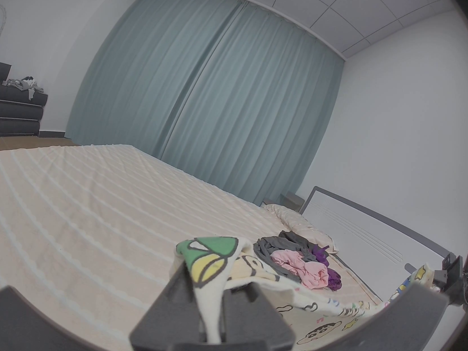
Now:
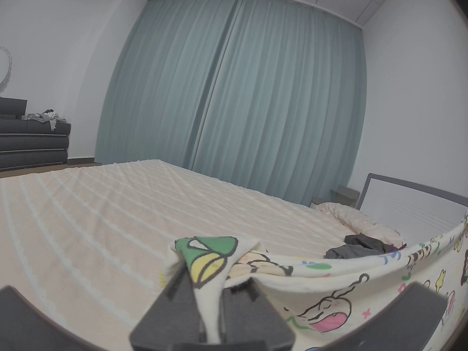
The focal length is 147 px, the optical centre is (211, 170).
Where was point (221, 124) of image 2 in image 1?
[194, 121]
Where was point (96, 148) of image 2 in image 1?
[68, 123]
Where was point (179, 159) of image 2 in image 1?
[150, 147]
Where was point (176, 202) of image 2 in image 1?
[147, 187]
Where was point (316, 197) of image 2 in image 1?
[267, 198]
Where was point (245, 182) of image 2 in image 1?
[206, 176]
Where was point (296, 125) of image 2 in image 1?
[260, 134]
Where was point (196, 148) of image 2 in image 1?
[167, 138]
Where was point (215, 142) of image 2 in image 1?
[186, 137]
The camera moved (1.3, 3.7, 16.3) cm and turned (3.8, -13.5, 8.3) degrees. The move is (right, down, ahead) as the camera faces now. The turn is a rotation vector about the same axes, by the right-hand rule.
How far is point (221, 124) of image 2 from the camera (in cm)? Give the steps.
Same point in image 1: (194, 121)
Lens distortion: small
With the camera's turn undone = (194, 121) rotated by (-3.8, 13.5, -8.3) degrees = (223, 132)
Shift in y = 132 - 124 = 8 px, too small to triangulate
Depth: about 145.3 cm
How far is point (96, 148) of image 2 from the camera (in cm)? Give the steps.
Same point in image 1: (68, 123)
Lens distortion: too large to triangulate
Depth: about 186.4 cm
